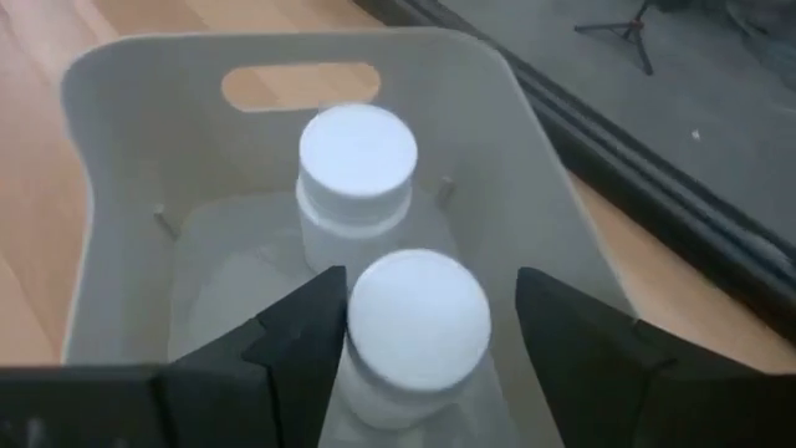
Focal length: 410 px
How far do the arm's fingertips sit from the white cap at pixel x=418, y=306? 1.2 cm.
